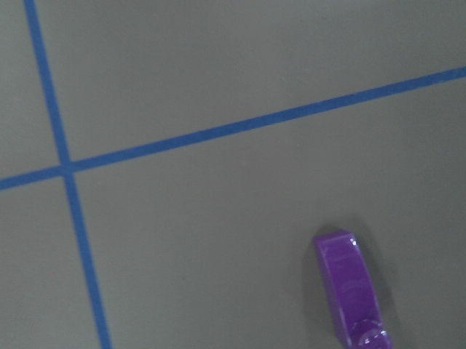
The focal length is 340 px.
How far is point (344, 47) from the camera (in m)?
0.342
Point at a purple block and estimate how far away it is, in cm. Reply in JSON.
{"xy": [353, 305], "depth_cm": 29.8}
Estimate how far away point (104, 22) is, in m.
0.339
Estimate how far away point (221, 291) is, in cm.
32.8
